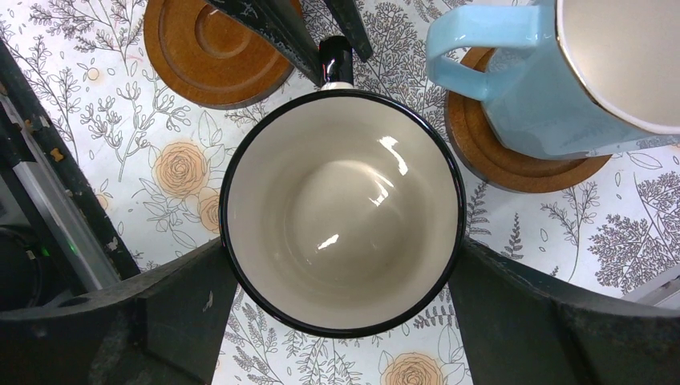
Hey, could you tell me where the white mug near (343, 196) sits relative to the gripper camera? Give me x, y, z in centimeters, with the axes defined as x right, y down, z forward.
(0.0, 0.0, 14.7)

